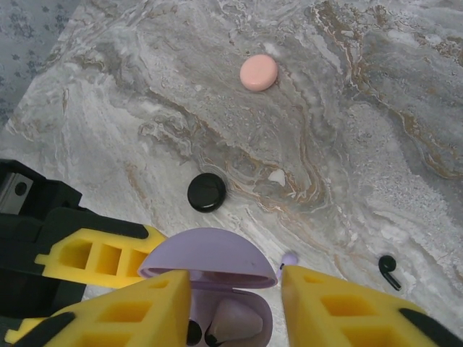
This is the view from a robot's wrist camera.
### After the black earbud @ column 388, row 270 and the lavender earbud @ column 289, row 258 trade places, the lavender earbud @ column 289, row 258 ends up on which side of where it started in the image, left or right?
Right.

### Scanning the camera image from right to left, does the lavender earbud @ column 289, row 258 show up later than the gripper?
No.

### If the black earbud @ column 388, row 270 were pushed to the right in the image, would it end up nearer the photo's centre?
No.

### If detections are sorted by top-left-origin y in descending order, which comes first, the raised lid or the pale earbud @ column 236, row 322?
The pale earbud.

